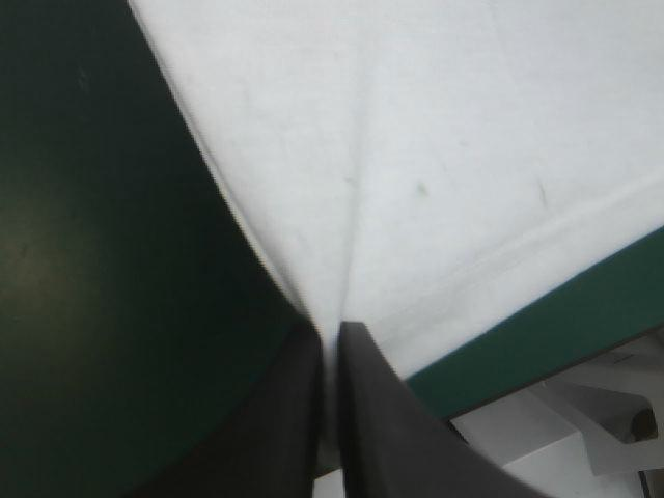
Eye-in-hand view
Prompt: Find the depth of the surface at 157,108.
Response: Roughly 6.8 in from the viewpoint.

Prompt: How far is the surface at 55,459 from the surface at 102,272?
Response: 2.7 in or so.

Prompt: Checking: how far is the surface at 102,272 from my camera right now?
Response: I'd estimate 7.0 in.

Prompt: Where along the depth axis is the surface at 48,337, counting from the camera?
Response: About 7.0 in.

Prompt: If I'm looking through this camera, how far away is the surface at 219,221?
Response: Close to 7.1 in.

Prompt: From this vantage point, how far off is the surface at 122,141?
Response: Approximately 6.8 in.

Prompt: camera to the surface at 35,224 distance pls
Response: It's 6.8 in away.

